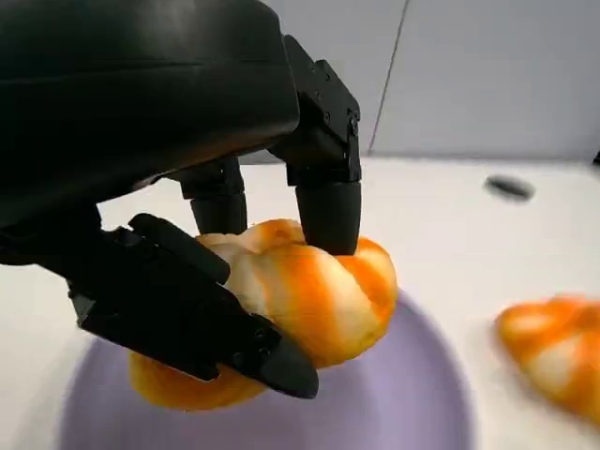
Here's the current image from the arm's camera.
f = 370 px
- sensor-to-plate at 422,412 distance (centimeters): 19.1
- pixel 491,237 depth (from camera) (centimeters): 33.3
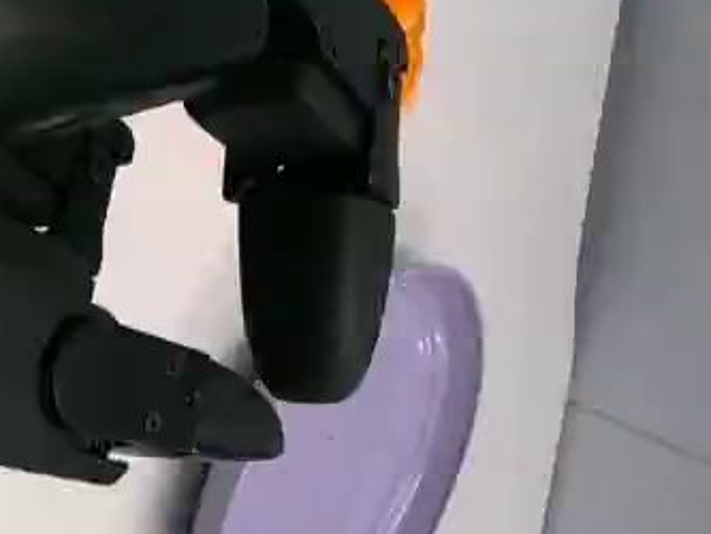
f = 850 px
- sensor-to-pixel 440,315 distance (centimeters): 38.6
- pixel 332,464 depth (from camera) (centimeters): 36.3
